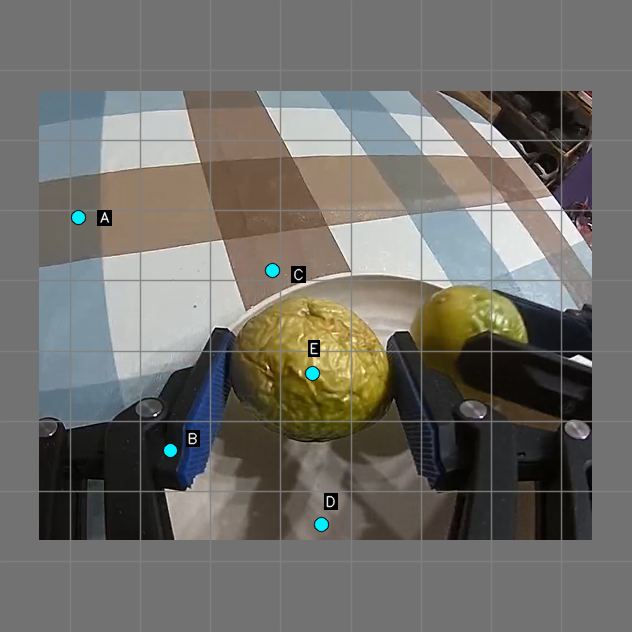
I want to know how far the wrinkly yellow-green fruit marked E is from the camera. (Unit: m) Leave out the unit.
0.095
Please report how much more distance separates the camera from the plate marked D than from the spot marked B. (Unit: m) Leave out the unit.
0.058
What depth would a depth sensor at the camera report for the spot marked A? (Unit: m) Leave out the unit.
0.159
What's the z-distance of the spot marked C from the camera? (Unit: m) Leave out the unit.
0.183
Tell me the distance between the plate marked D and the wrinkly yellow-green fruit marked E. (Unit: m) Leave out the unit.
0.077
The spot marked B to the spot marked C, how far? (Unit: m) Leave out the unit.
0.124
